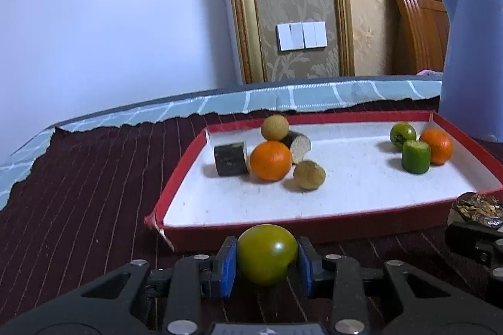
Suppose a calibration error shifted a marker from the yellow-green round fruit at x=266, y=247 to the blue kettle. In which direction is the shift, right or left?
right
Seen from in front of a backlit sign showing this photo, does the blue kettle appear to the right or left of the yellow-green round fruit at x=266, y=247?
right
